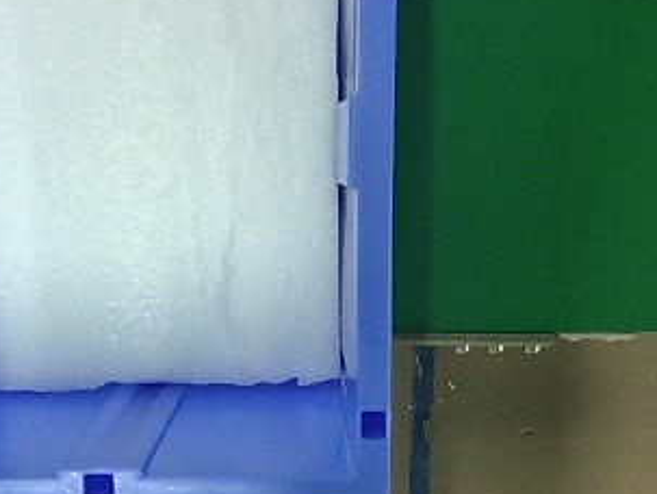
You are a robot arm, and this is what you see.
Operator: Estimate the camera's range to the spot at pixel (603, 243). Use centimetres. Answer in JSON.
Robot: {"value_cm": 39.4}
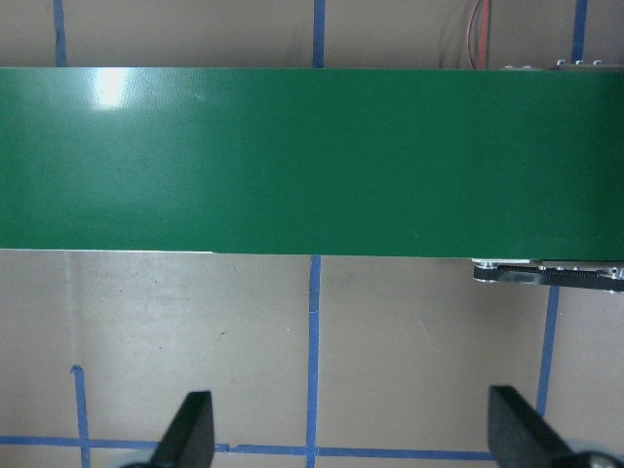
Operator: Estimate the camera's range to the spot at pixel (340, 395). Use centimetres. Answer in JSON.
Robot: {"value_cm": 46.6}
